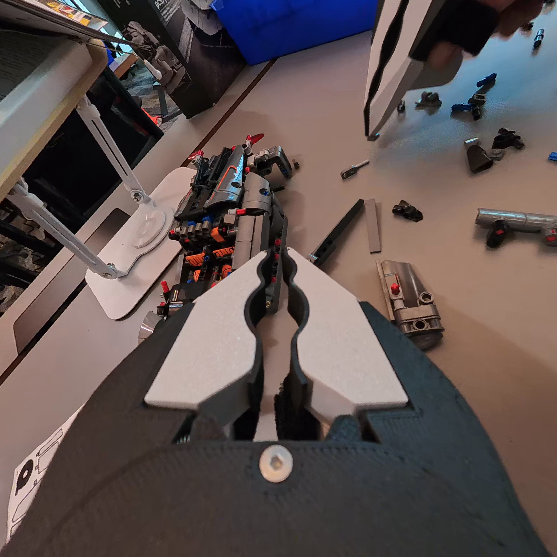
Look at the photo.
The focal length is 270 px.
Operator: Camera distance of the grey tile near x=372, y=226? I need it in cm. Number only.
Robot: 21.4
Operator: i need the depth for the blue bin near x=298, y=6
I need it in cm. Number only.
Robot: 38.4
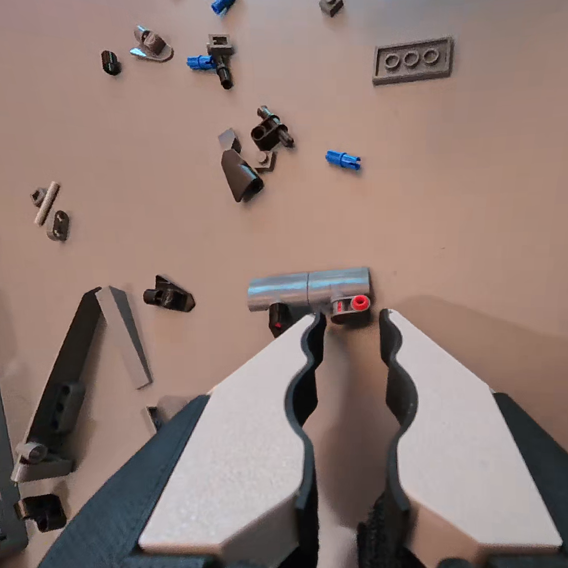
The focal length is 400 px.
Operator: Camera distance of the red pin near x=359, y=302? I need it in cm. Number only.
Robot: 14.6
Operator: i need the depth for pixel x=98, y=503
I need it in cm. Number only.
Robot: 7.0
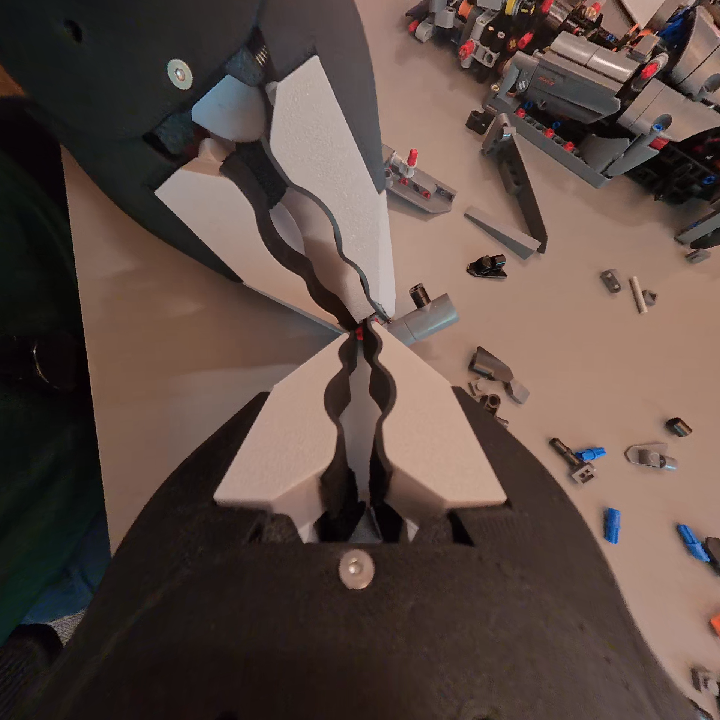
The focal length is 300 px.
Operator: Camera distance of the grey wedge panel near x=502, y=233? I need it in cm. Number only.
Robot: 18.5
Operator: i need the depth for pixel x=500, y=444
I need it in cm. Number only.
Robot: 7.7
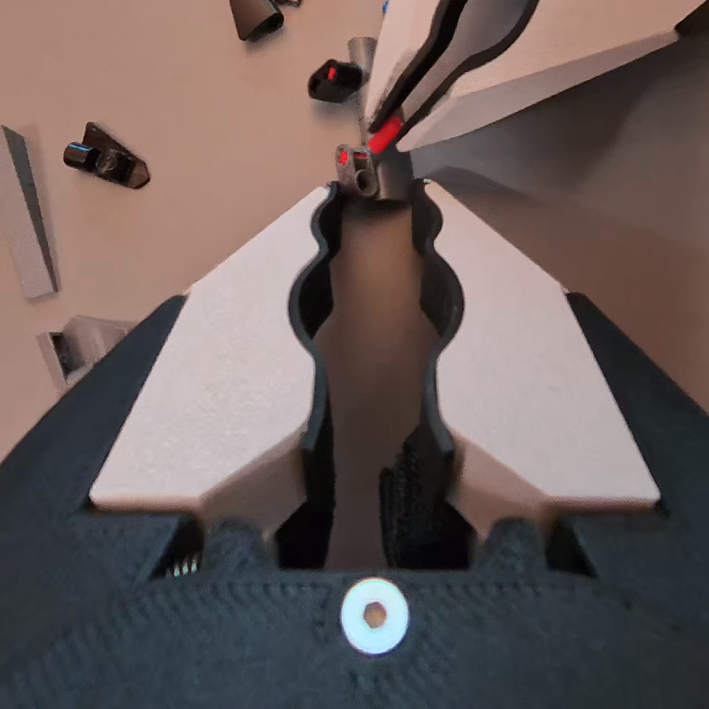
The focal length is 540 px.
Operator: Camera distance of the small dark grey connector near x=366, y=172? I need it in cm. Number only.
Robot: 13.6
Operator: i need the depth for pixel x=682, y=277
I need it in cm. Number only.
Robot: 14.6
